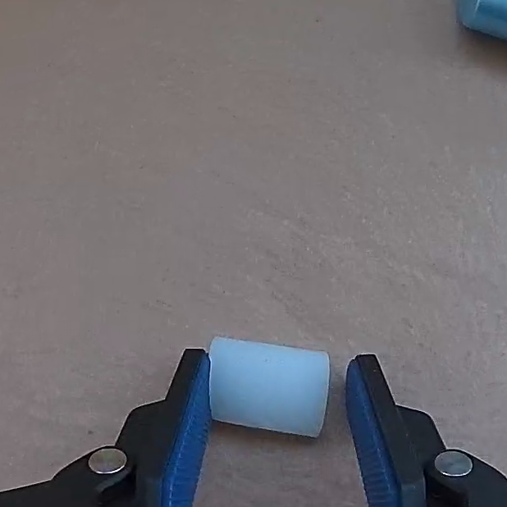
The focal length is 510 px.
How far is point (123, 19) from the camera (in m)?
0.189
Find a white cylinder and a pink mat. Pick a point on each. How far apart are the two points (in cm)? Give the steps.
White cylinder: pixel (270, 395), depth: about 12.2 cm
Pink mat: pixel (196, 84), depth: about 17.5 cm
Offset across the image: about 9.8 cm
Depth offset = 17.5 - 12.2 = 5.3 cm
Distance = sqrt(offset across the image^2 + depth offset^2) = sqrt(9.8^2 + 5.3^2) = 11.1 cm
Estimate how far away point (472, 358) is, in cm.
13.8
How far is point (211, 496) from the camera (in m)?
0.121
